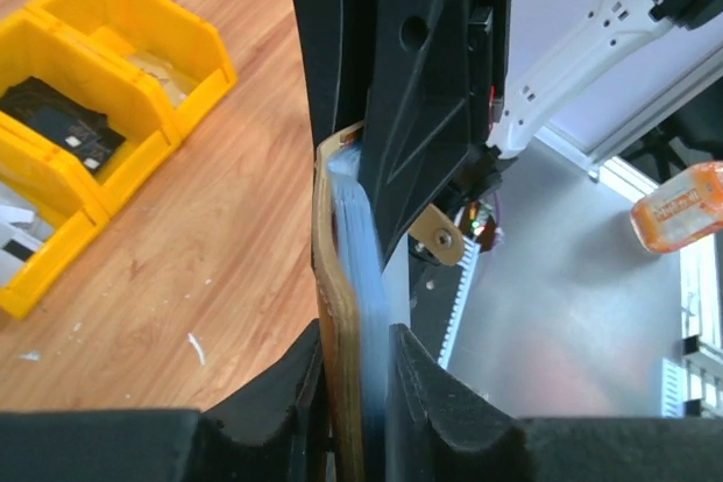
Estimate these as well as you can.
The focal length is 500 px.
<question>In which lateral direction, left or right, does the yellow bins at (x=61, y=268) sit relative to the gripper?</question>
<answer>Left</answer>
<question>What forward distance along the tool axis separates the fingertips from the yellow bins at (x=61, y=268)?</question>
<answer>7.6 in</answer>
